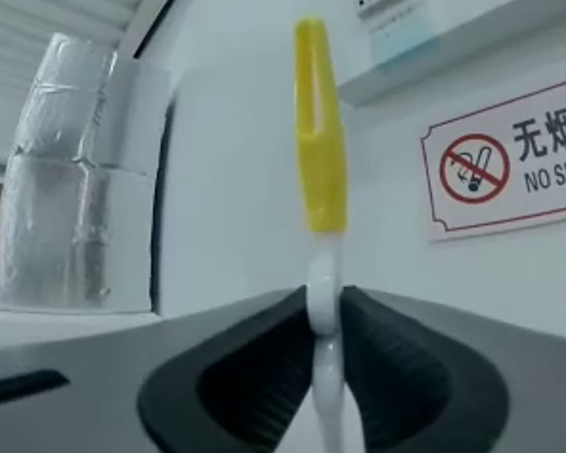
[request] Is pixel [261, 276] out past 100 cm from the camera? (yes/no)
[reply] No.
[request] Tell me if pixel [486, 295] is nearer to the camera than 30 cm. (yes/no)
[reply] Yes.
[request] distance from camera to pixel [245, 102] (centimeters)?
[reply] About 51.9 cm.
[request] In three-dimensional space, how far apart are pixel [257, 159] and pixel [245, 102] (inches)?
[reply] About 5.3 in.
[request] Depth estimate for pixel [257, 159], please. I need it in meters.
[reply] About 0.476 m.
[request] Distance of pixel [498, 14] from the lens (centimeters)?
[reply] About 15.9 cm.
